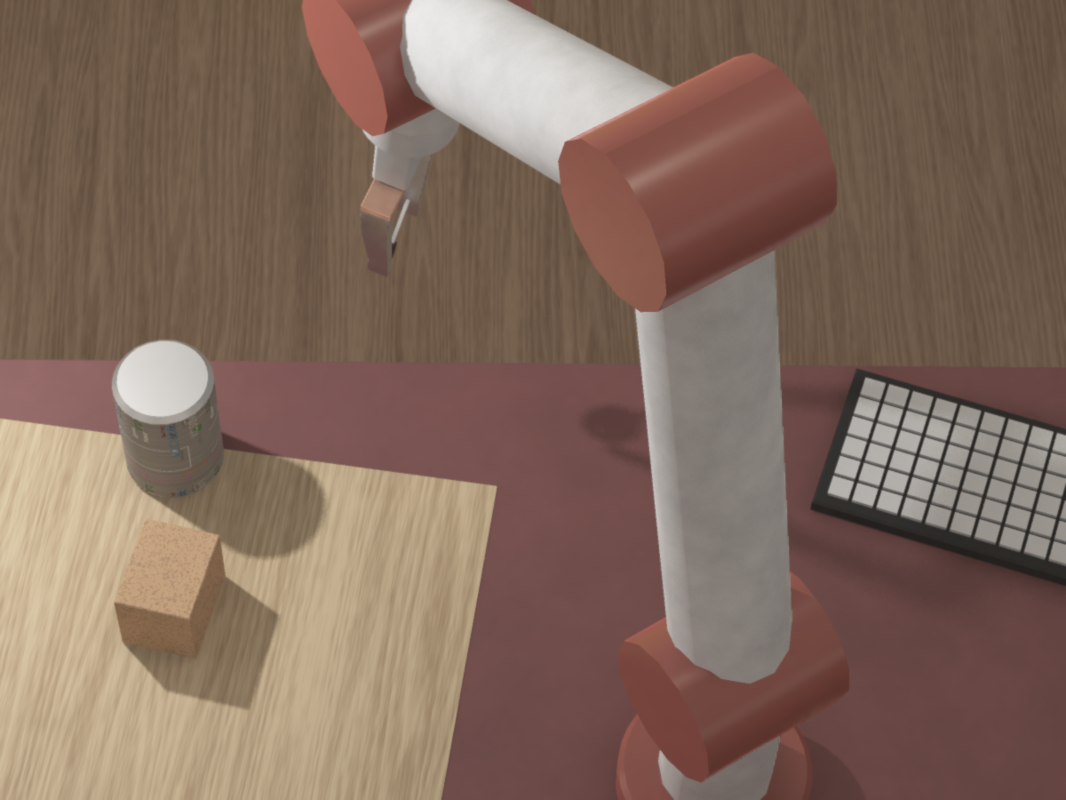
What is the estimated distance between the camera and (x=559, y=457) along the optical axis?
6.836 ft

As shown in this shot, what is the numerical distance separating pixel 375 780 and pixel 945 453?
0.506 m

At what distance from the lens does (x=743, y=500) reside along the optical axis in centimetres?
161.1

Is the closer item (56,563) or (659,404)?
(659,404)

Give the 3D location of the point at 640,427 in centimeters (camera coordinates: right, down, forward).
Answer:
(8.3, 2.1, 210.1)

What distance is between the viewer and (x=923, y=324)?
311.1 centimetres

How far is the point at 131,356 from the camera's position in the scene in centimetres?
199.2

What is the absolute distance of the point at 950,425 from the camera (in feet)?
6.863

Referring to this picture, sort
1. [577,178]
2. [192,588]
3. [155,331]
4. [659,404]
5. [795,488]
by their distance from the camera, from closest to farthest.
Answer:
[577,178]
[659,404]
[192,588]
[795,488]
[155,331]

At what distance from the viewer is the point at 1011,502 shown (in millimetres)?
2051

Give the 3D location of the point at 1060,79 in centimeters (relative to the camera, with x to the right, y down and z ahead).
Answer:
(64.2, -39.0, 331.7)

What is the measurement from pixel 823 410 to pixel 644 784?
1.211 ft

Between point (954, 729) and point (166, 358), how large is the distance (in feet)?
2.075

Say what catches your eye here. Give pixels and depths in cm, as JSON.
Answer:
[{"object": "box", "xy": [170, 588], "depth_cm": 194.2}]

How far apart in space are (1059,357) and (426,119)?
1492 millimetres

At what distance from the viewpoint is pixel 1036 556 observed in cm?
202.9

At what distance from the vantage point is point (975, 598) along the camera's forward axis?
6.642 feet

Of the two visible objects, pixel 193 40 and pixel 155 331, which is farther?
pixel 193 40
